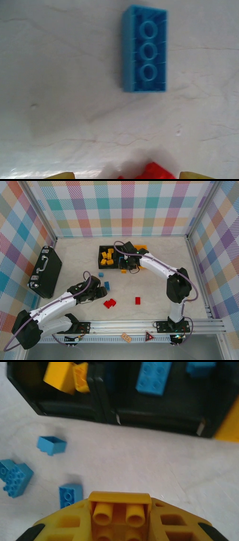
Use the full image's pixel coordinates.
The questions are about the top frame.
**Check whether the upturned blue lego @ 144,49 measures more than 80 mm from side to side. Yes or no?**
No

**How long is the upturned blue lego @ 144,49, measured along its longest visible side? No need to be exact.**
It's about 6 cm long.

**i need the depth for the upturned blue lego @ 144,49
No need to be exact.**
Roughly 15 cm from the viewpoint.

